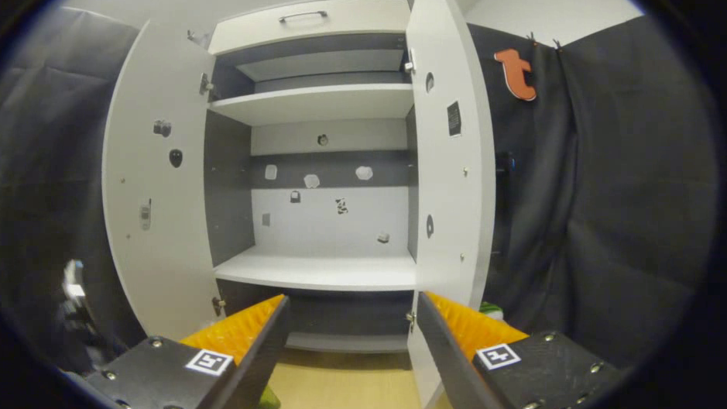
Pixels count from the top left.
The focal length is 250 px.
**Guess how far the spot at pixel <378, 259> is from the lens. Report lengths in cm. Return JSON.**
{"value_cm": 68.2}

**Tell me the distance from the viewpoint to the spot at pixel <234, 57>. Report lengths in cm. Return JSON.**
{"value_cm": 46.1}

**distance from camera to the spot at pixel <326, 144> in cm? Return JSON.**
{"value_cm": 71.9}

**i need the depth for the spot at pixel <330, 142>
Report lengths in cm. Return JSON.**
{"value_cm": 71.8}

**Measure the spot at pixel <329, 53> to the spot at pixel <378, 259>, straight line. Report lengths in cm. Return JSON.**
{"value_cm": 65.3}

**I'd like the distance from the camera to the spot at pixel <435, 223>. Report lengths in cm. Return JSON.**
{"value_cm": 36.0}

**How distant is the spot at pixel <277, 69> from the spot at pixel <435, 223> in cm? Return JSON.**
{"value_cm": 64.7}

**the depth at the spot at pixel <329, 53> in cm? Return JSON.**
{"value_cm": 53.3}

